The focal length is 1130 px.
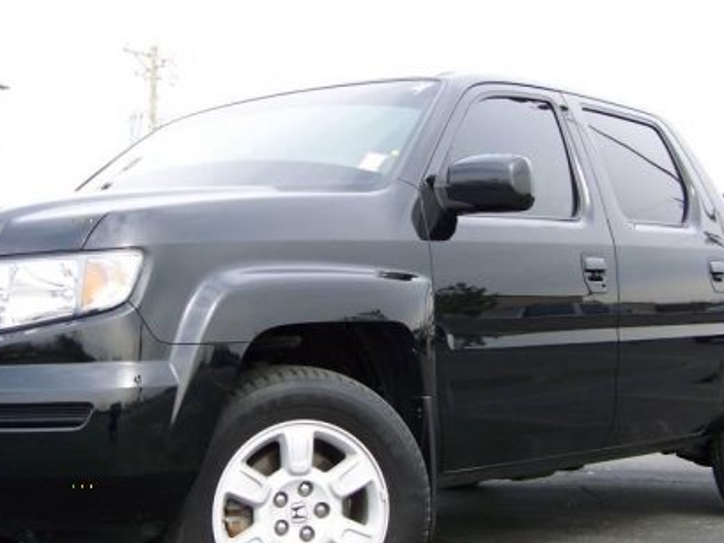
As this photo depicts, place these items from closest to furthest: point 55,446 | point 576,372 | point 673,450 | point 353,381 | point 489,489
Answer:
point 55,446 → point 353,381 → point 576,372 → point 673,450 → point 489,489

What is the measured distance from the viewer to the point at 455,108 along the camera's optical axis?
13.1 ft

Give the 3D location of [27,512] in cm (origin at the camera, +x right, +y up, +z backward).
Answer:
(-85, -61, -281)

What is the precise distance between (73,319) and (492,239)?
1545mm

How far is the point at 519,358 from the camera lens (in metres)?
3.83

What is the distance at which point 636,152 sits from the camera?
5.02 m

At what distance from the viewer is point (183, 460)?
2878mm

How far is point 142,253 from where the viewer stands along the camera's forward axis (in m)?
2.93

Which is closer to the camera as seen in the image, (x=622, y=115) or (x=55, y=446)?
(x=55, y=446)

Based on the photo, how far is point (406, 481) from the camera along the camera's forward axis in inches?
129

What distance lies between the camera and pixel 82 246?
2904mm

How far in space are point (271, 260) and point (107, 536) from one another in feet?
2.86

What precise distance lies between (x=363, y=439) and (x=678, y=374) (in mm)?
1910

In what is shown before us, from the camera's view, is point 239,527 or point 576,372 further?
point 576,372

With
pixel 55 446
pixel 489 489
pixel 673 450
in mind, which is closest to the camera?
pixel 55 446

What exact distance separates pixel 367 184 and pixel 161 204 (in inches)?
31.0

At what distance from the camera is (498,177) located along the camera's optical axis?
11.5ft

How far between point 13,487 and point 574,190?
2.51m

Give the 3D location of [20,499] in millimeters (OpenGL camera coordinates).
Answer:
(-862, -577, -2794)

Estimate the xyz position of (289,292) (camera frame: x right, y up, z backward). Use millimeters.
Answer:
(-203, -59, -3151)

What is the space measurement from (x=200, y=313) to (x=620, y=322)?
76.1 inches

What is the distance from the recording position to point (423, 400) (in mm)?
3509
